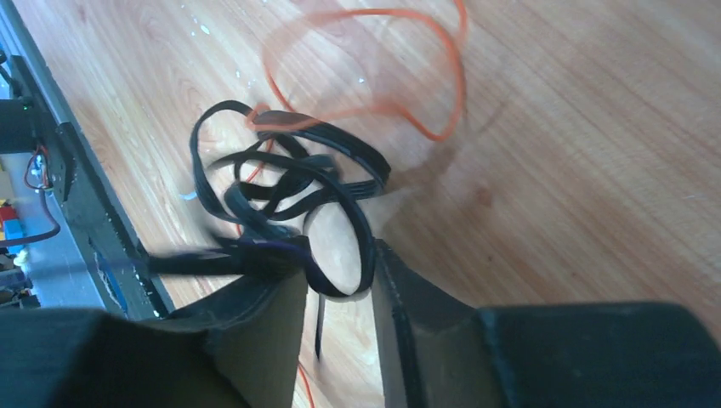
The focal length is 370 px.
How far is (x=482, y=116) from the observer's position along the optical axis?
0.115 metres

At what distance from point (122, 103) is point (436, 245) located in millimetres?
288

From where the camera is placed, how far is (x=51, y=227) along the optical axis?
523 mm

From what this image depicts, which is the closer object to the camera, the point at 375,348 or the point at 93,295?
the point at 375,348

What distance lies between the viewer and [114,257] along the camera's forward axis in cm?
37.3

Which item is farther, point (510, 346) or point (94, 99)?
point (94, 99)

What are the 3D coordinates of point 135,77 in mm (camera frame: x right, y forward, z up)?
(-165, 270, 93)

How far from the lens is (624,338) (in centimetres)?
3.1

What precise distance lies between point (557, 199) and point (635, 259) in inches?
0.97

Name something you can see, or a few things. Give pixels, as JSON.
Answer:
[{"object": "black cable", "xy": [289, 166]}, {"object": "orange cable", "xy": [462, 76]}]

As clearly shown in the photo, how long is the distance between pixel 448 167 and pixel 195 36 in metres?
0.171

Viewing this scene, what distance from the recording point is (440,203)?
0.131 meters

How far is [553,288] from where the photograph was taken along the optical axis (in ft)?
0.366

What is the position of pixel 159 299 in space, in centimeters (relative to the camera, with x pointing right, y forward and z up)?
(-18.4, 33.8, -9.1)

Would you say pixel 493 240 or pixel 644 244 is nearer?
pixel 644 244

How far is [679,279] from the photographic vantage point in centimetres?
9.2

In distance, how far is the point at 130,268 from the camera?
35.2 cm

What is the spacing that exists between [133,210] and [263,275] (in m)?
0.285
